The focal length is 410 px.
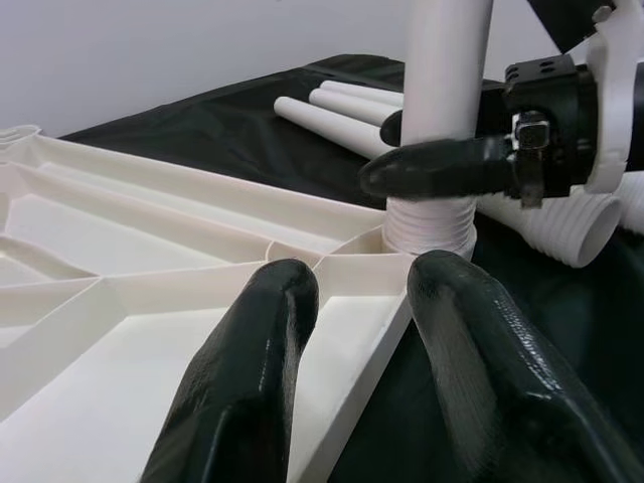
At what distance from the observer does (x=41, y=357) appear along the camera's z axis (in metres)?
0.188

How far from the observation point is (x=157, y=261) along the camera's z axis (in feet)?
0.801

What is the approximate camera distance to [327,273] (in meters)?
0.201

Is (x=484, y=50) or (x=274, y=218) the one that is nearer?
(x=484, y=50)

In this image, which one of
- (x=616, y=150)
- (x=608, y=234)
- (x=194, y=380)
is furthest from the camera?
(x=608, y=234)

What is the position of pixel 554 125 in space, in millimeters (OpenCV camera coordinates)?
(95, -51, 165)

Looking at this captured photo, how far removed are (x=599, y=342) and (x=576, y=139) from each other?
96 mm

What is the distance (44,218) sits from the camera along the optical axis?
0.986ft

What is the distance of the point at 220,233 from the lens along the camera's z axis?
24.8 cm

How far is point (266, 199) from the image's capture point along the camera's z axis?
0.270m

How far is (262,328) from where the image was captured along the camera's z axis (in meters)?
0.066

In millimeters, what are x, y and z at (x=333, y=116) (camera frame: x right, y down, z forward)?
(6, -124, 380)

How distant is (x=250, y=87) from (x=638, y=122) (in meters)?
0.516

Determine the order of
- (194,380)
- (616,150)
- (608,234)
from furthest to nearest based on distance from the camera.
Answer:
(608,234), (616,150), (194,380)

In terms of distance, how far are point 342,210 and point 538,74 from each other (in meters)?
0.122

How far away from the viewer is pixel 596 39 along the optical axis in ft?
0.517

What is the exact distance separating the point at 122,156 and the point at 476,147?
0.963 ft

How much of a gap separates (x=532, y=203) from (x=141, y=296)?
0.197 m

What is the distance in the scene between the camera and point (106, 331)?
20.6 cm

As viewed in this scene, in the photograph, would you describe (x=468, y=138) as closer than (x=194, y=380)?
No

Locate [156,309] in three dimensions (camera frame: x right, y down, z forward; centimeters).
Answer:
(-8.9, 3.3, 20.9)

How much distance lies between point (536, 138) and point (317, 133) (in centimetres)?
26.2
